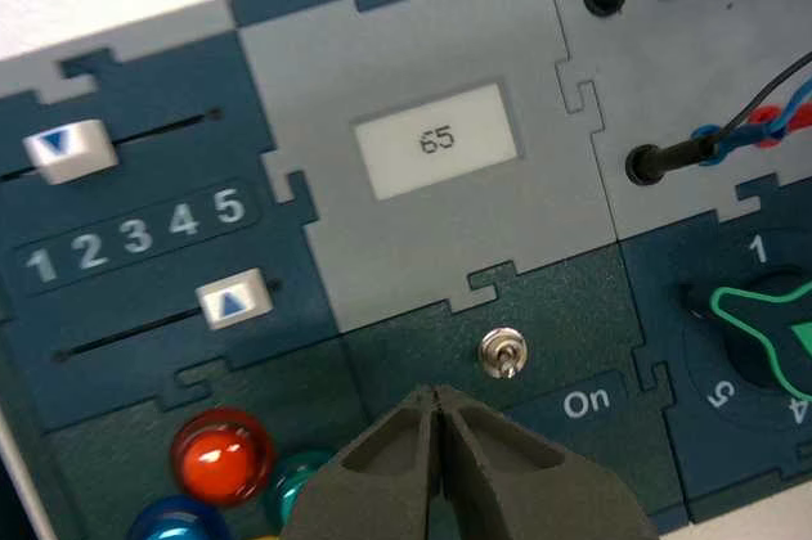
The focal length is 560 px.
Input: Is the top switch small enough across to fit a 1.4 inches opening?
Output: yes
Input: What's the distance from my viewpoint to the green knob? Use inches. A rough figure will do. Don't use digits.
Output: seven inches
